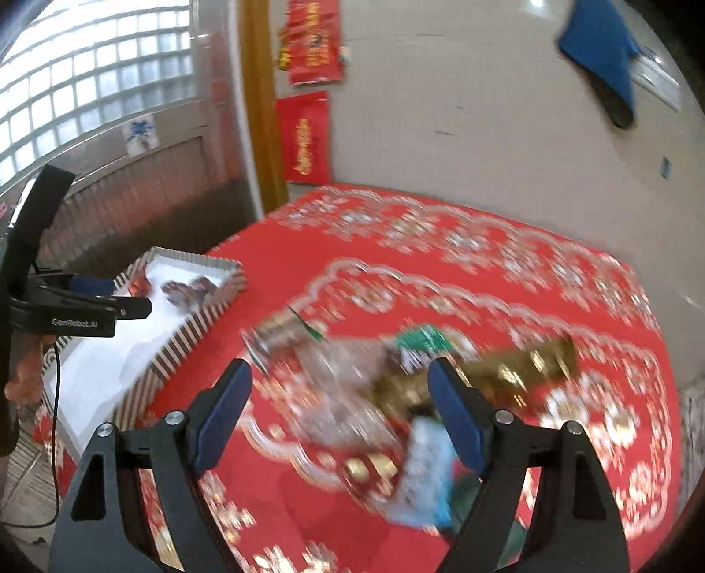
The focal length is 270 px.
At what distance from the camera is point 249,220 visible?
0.785 meters

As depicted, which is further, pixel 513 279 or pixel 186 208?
pixel 186 208

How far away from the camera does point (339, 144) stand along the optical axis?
62.1cm

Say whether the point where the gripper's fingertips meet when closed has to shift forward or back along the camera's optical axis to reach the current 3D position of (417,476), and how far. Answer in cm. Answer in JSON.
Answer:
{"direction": "forward", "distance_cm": 2.0}

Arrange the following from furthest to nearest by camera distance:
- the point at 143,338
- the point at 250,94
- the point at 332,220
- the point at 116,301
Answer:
the point at 250,94, the point at 332,220, the point at 143,338, the point at 116,301

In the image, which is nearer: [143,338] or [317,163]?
[143,338]

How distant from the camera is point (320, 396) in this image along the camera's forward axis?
9.18 inches

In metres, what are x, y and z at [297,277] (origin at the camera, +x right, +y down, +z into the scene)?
(-0.056, -0.016, 0.372)

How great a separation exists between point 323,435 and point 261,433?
6.1 cm

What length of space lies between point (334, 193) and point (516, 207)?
0.426m

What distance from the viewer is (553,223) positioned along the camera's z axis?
44.9 cm

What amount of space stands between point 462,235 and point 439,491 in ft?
1.367

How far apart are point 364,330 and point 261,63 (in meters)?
0.729

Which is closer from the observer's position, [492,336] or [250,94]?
[492,336]

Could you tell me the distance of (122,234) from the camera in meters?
0.444

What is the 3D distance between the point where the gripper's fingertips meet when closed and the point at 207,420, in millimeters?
73

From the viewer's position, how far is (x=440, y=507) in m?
0.125

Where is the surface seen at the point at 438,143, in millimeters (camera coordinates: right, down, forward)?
(217, -317, 500)

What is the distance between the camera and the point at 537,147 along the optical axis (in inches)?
15.11

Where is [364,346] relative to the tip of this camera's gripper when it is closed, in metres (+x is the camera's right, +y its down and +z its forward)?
(0.022, 0.014, 0.105)

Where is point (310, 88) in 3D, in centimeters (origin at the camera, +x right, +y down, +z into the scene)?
(-7.2, -51.6, 55.7)

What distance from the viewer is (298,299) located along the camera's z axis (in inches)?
13.28

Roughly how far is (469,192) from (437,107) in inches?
8.03

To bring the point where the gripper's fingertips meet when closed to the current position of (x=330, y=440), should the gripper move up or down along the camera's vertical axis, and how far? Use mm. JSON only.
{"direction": "down", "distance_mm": 77}

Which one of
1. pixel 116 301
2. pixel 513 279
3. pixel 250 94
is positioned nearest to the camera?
pixel 116 301

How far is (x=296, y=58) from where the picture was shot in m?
0.508

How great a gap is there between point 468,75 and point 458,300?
46.4 cm
